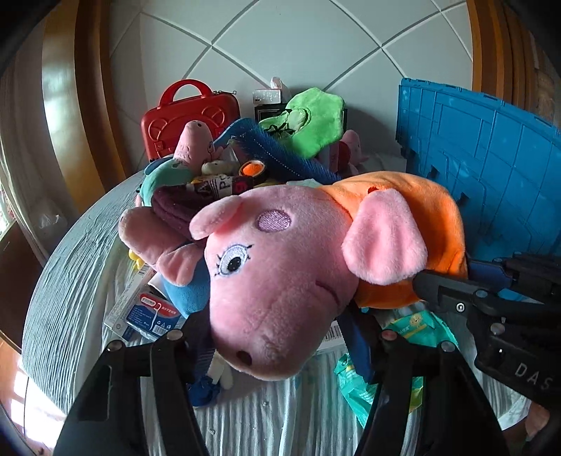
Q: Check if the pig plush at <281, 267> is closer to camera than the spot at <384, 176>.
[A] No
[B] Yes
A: [B]
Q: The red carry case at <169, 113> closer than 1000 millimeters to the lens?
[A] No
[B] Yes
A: [B]
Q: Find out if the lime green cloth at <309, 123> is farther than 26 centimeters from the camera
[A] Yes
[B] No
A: [A]
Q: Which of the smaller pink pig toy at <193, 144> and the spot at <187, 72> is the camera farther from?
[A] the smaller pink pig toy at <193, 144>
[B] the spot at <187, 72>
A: [B]
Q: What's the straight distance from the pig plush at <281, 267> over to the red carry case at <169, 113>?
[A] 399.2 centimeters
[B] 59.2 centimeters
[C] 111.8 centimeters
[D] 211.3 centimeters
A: [B]
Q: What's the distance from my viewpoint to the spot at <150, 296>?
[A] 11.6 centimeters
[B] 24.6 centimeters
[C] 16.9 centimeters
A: [B]
